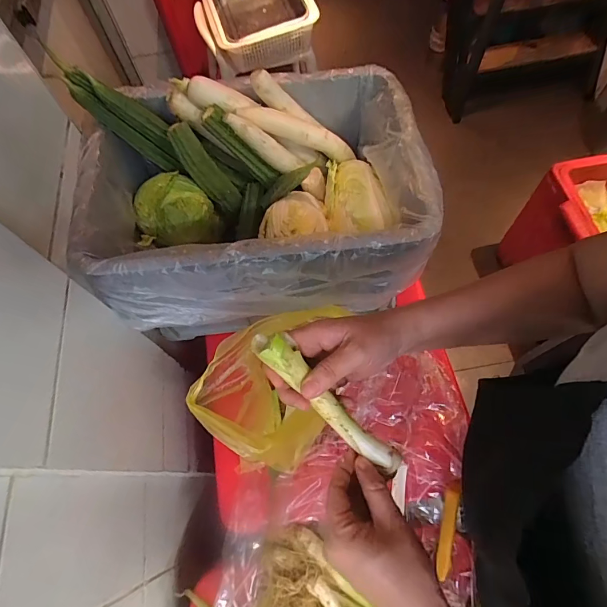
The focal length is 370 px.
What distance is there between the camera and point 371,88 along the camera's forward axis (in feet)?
2.21

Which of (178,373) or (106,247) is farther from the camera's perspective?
(178,373)

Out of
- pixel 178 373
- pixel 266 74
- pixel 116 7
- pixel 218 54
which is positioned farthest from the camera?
pixel 116 7

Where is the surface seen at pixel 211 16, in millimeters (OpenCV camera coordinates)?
(-352, -1101, 1435)

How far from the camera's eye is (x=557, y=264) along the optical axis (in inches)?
14.28

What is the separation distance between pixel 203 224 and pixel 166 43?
152.2 cm

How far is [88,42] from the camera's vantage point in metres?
1.53

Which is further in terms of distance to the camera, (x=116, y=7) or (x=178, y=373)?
(x=116, y=7)

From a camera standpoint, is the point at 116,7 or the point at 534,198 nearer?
the point at 534,198

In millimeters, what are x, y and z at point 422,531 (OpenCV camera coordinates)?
(201, 387, 633)

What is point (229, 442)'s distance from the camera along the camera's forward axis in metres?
0.47

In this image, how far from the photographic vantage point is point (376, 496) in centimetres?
30.3

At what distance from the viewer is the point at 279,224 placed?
0.64 metres

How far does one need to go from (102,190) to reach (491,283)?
22.15 inches

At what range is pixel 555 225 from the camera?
3.848 ft

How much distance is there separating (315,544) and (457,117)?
1.73 meters

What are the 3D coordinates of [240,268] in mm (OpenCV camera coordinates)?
(-86, -48, 515)

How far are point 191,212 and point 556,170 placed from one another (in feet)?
3.41

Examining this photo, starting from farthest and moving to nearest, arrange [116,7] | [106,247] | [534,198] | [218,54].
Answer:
[116,7] > [218,54] > [534,198] > [106,247]

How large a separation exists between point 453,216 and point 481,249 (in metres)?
0.35

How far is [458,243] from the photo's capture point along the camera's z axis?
1940 millimetres

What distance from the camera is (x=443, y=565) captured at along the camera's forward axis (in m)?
0.60

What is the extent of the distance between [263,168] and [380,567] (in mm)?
641
